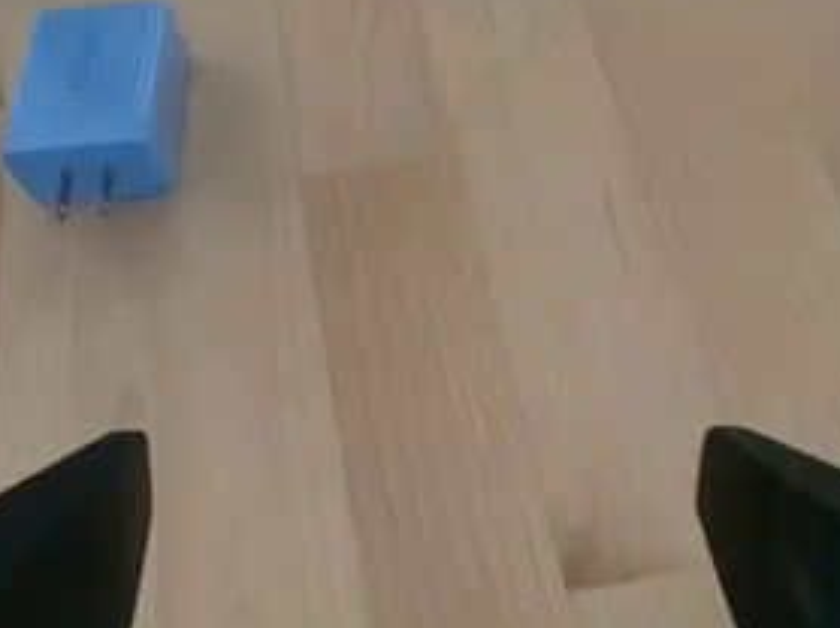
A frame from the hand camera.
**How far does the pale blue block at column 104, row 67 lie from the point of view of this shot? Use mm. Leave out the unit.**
289

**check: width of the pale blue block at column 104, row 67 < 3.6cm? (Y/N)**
N

